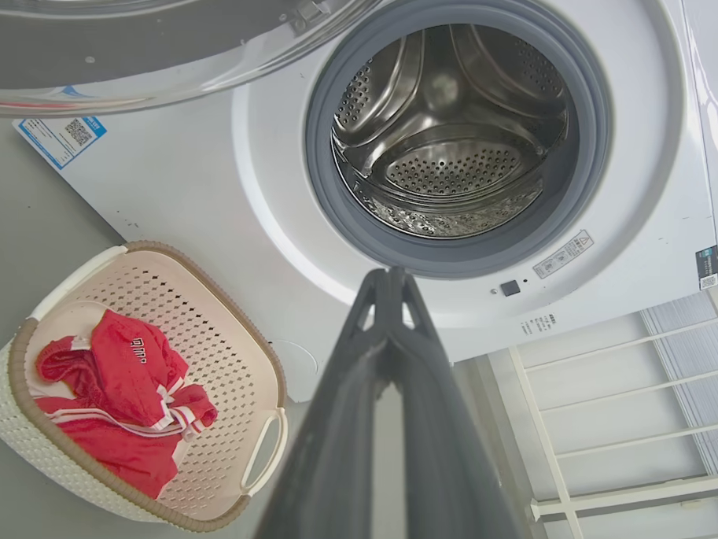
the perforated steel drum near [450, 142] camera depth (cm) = 79.6
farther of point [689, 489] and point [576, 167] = point [689, 489]
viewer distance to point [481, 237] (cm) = 53.1
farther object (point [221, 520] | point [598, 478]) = point [598, 478]
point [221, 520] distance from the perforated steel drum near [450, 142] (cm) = 73.4
